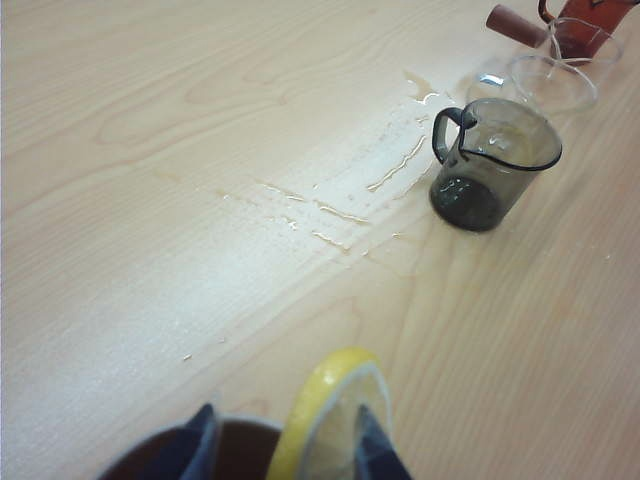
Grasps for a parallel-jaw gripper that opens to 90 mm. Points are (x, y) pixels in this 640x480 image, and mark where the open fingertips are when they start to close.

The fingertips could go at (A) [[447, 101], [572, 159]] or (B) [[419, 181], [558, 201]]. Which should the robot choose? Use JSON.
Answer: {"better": "B", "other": "slips"}

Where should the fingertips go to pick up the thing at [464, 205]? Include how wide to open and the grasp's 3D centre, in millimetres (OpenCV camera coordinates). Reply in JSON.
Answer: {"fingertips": [[417, 132], [547, 201]], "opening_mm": 90, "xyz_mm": [95, -47, 284]}

